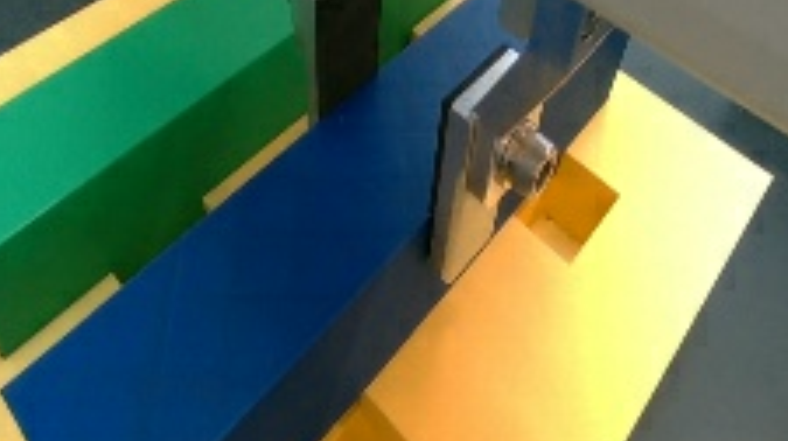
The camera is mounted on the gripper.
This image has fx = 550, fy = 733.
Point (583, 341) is 5.3 centimeters above the table.
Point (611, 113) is 5.4 centimeters above the table.
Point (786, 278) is 0.0 centimeters above the table.
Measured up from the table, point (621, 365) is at 5.3 centimeters.
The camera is 18.5 centimeters above the table.
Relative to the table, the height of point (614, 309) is 5.3 centimeters.
